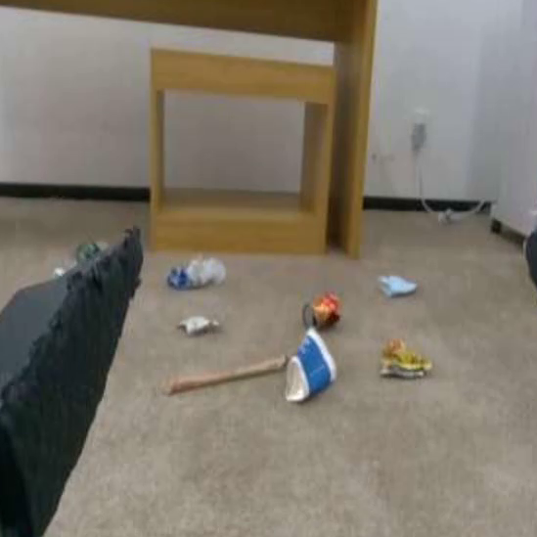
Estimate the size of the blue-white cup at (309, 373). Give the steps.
Actual size ≈ 11.9 cm
Opposite edges: (292, 401), (326, 347)
Apparent size = √((326 − 292)² + (401 − 347)²) = 64 px
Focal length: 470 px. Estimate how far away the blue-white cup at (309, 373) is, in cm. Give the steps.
Depth = focal length × actual size / apparent size = 470 × 11.9 / 64 = 87.4 cm
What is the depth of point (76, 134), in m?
1.94
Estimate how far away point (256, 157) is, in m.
2.10
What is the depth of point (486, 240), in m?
1.99
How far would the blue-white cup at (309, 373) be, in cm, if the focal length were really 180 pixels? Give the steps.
Depth = focal length × actual size / apparent size = 180 × 11.9 / 64 = 33.5 cm
